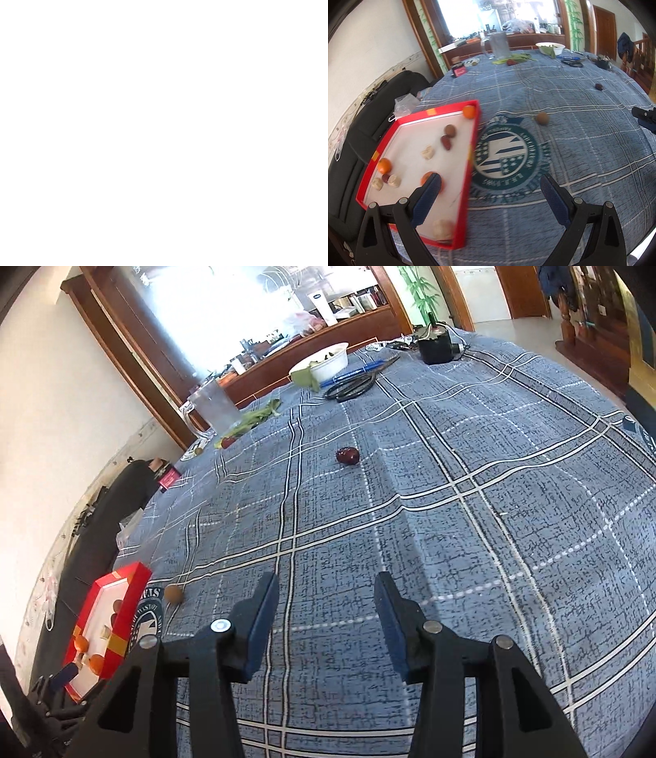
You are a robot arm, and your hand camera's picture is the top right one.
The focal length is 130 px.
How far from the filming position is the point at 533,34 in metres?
0.698

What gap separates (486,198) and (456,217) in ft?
0.149

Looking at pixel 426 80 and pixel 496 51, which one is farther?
pixel 426 80

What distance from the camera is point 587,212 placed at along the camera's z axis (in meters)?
0.048

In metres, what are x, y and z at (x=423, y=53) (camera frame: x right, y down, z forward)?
(-0.776, -0.980, 1.054)

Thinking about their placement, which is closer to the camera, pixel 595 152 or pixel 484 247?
pixel 484 247

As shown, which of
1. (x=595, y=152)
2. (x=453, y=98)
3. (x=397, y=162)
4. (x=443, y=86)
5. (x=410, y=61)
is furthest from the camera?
(x=410, y=61)

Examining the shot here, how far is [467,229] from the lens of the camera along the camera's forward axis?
11.9 centimetres

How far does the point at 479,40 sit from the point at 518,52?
562mm

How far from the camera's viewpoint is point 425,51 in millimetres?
1048

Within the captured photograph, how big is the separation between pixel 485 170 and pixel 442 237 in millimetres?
108

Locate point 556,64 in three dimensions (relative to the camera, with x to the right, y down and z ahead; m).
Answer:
(0.245, -0.275, 0.366)

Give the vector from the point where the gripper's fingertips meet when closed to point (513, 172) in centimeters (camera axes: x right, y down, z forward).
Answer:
(3.1, 1.0, 3.2)

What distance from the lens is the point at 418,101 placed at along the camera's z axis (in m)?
0.722

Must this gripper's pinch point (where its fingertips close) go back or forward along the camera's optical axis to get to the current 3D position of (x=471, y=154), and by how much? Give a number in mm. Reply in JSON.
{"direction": "forward", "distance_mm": 35}

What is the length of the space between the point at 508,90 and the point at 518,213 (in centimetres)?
27.0

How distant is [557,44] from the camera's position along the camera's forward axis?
44.8 cm

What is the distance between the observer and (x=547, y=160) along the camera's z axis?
0.159m

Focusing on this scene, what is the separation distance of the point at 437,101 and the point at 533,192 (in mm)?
361

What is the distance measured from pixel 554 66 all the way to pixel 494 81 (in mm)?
233

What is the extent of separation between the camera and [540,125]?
20.2 cm

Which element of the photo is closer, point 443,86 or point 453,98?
point 453,98

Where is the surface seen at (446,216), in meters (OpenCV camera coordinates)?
(-0.056, 0.098, 0.131)

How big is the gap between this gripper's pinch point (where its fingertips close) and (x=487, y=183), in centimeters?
4.0

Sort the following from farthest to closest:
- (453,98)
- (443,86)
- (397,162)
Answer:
(443,86) → (453,98) → (397,162)

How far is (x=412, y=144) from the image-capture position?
0.780ft

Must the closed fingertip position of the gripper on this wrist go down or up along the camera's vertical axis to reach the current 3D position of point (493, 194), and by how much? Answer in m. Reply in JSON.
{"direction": "down", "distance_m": 0.036}
